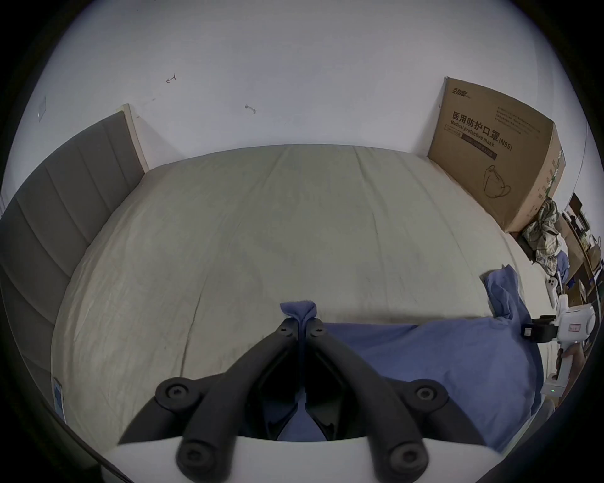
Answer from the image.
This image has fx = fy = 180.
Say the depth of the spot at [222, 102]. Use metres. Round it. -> 0.56 metres
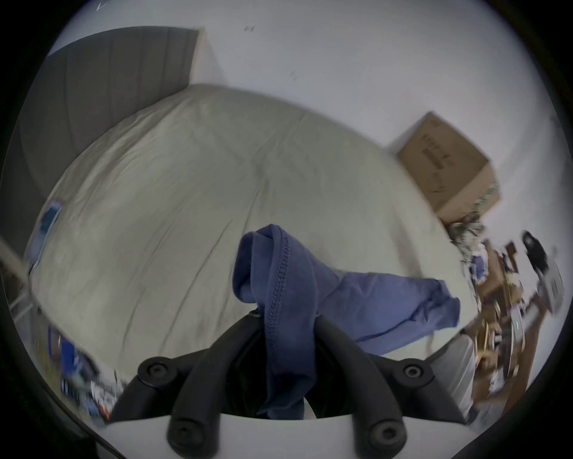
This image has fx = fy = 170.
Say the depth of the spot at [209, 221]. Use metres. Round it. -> 0.27 metres
